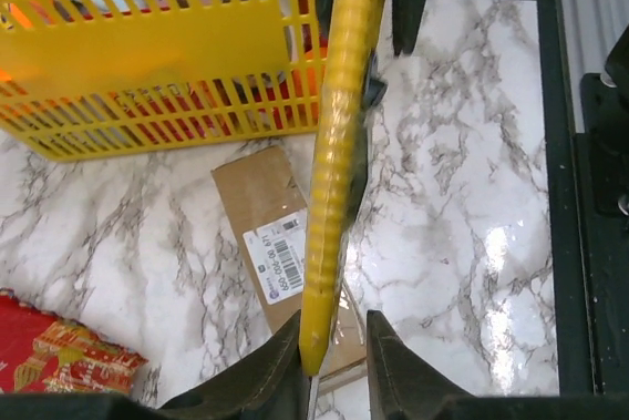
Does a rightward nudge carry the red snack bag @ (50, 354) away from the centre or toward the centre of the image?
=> Toward the centre.
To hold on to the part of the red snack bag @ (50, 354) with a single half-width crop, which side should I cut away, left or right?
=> Right.
